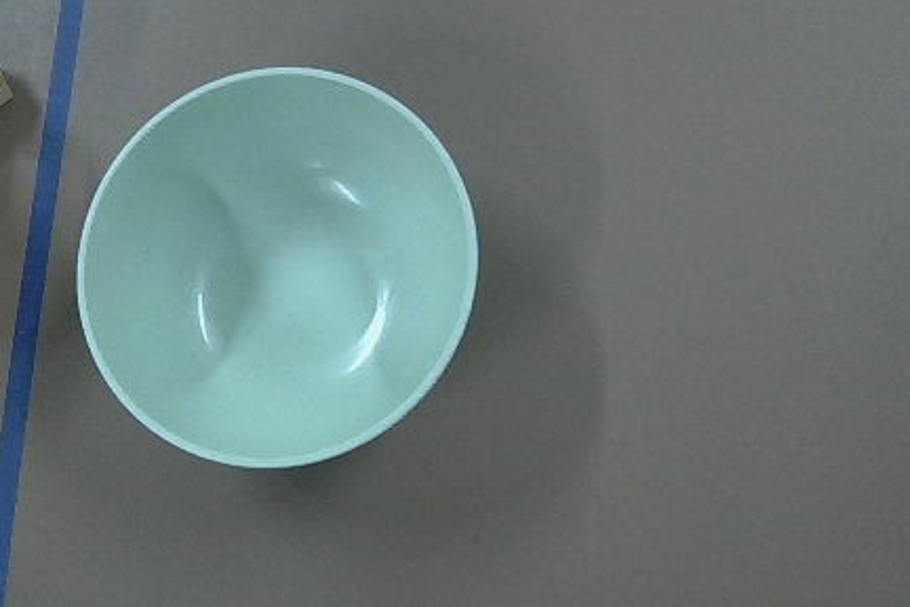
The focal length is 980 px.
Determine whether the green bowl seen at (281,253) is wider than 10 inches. No
